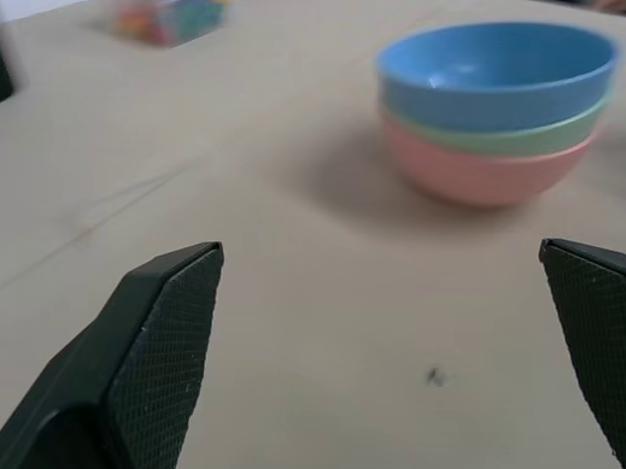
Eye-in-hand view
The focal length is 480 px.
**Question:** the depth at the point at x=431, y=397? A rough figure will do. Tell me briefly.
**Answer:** Approximately 0.21 metres.

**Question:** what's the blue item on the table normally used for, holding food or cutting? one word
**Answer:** holding

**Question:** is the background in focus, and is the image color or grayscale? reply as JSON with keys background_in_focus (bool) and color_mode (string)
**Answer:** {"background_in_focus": false, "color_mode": "color"}

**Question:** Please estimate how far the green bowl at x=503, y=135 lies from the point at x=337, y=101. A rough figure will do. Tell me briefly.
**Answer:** About 0.20 metres.

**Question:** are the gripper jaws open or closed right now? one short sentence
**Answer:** The gripper jaws are open.

